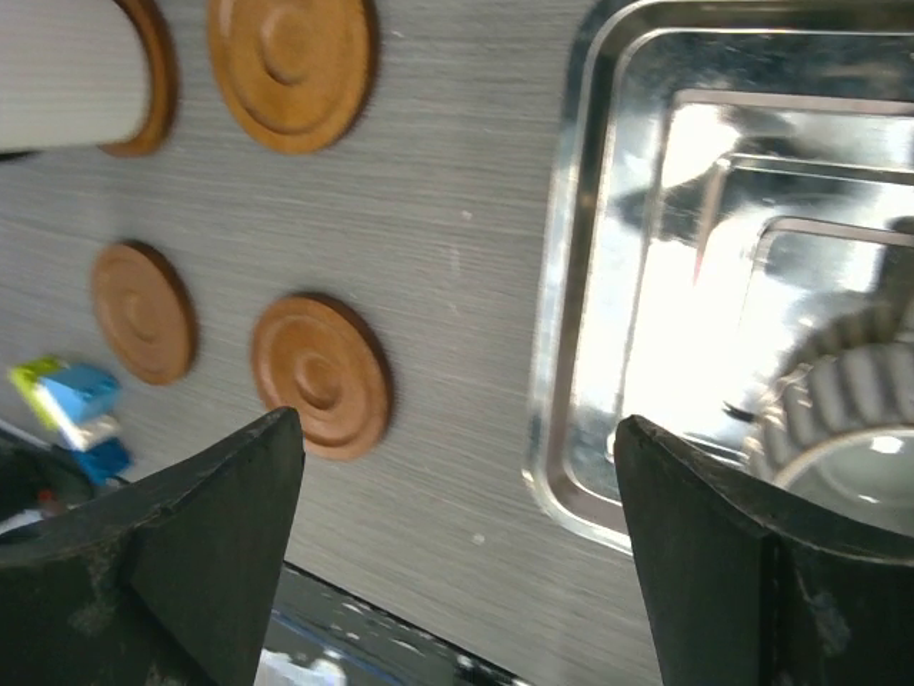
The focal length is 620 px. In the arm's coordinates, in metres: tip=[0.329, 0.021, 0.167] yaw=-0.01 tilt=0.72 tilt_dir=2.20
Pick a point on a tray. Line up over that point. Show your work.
Tray: pixel (564, 286)
Where the gripper would land: (622, 295)
Gap right in the image ≈ -0.025 m
Gap up in the image ≈ 0.003 m
Image right, in the arm's axes = (cos(yaw), sin(yaw)) = (cos(-0.01), sin(-0.01)) = (1.000, -0.010)
Image up, in the arm's axes = (-sin(yaw), cos(yaw)) = (0.010, 1.000)
Move = gap right · image right + gap up · image up = -0.025 · (1.000, -0.010) + 0.003 · (0.010, 1.000) = (-0.025, 0.003) m
Goal = tip + move = (0.329, 0.021) + (-0.025, 0.003) = (0.304, 0.024) m
Length of the move = √((-0.025)² + 0.003²) = 0.025 m
Already lined up (within 0.02 m)? 0.025 ≥ 0.02, so no
